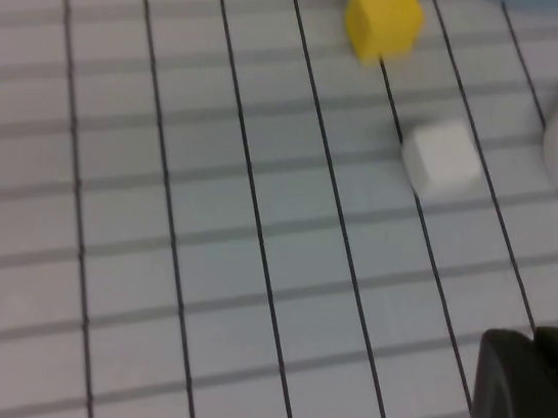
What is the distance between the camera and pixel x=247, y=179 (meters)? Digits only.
0.406
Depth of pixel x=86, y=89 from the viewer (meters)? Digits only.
0.419
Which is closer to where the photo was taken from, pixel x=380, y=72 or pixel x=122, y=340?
pixel x=122, y=340
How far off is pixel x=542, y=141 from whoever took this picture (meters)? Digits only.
0.451
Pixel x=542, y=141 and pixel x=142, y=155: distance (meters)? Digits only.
0.282
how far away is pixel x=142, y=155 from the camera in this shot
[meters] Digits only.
0.403
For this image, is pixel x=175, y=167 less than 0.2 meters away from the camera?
No
